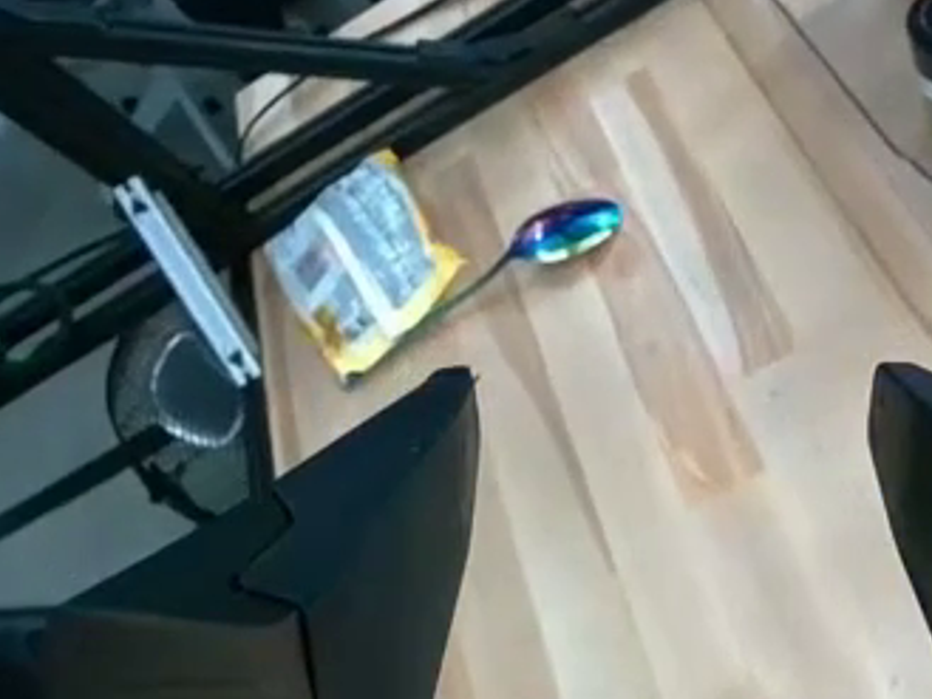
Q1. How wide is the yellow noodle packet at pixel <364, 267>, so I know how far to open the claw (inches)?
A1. 4.0 inches

